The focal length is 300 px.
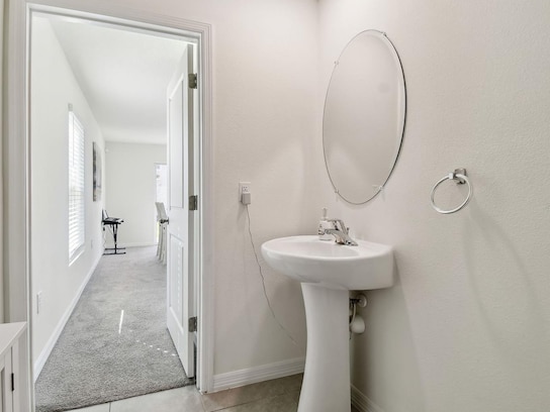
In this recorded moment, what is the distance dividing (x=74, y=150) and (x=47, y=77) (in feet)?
4.06

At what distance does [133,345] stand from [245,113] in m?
1.87

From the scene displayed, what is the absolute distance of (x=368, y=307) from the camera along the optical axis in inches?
62.3

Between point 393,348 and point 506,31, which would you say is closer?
point 506,31

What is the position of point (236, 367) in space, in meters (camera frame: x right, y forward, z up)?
(-0.23, 1.78, -0.95)

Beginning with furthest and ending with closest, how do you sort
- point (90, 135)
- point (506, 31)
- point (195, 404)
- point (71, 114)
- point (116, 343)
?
point (90, 135), point (71, 114), point (116, 343), point (195, 404), point (506, 31)

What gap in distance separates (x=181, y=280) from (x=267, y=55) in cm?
153

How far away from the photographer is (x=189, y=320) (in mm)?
1815

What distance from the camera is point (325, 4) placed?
1915 millimetres

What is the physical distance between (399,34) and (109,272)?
461 centimetres

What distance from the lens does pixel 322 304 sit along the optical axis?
144cm

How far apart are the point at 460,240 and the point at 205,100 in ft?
4.51

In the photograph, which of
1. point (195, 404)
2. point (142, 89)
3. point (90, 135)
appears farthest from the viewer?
point (90, 135)

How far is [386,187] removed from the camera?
57.9 inches

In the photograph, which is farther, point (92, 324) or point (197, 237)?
point (92, 324)

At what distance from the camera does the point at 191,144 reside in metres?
1.83

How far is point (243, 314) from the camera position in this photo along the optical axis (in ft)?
5.90

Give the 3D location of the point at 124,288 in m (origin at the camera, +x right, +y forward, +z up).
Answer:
(-1.85, 3.64, -1.01)

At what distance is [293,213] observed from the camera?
6.32 feet

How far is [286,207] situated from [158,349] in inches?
55.6

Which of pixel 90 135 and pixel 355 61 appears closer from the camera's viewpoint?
pixel 355 61

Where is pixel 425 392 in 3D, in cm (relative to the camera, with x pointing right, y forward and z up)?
(60, 126, -75)

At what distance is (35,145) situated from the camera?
5.99 feet
